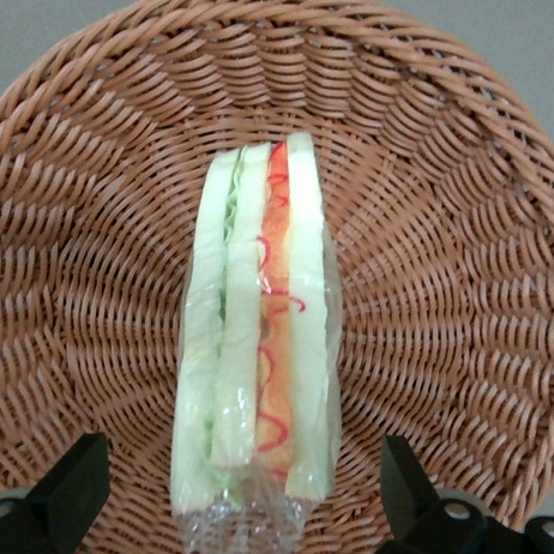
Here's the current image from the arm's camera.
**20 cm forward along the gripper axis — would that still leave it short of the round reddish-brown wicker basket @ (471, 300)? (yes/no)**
No.

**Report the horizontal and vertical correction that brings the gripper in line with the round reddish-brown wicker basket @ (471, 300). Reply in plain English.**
You'd go 10.9 cm right and 3.6 cm up.

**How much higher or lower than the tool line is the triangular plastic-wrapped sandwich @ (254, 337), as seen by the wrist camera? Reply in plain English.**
Shift 4.2 cm up to line up.

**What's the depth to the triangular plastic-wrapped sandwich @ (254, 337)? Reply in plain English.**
I'd say 14.5 cm.

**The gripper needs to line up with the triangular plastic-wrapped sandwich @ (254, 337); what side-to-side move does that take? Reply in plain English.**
Roughly 0.3 cm right for the triangular plastic-wrapped sandwich @ (254, 337).

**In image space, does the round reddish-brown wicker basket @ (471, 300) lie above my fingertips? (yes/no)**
Yes.

